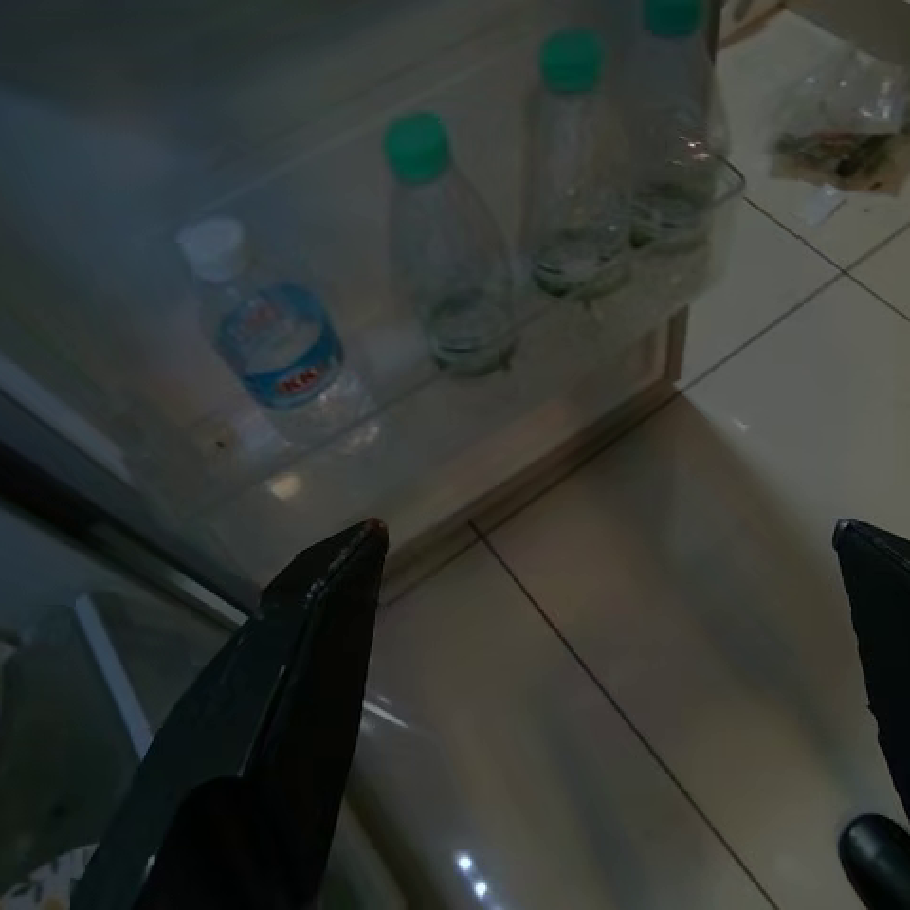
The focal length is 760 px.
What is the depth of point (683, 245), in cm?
46.0
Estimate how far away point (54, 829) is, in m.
0.425
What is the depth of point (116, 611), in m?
0.445
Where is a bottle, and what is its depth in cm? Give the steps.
Position in the image: (452, 270)
Endpoints: (391, 251), (502, 239)
Size in the image = sqrt((502 - 391)^2 + (251 - 239)^2) = 112 px
Actual size: about 5.9 cm
Depth = focal length * actual size / size in the image = 760 * 5.9 / 112 = 40.0 cm
